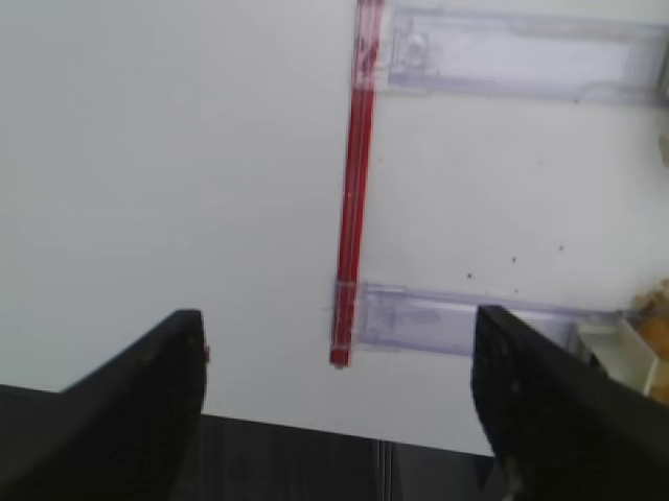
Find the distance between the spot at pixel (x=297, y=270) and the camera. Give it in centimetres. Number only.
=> 27.4
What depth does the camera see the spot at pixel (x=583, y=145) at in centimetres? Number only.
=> 23.7
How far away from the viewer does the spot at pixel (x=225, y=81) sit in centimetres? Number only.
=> 24.8
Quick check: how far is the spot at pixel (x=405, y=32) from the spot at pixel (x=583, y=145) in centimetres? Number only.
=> 9.7
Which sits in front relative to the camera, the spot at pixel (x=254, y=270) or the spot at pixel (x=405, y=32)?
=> spot at pixel (x=405, y=32)
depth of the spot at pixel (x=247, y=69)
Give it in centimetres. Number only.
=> 24.5
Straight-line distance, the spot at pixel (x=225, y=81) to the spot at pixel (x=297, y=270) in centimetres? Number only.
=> 10.3
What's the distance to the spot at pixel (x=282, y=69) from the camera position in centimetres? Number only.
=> 24.3
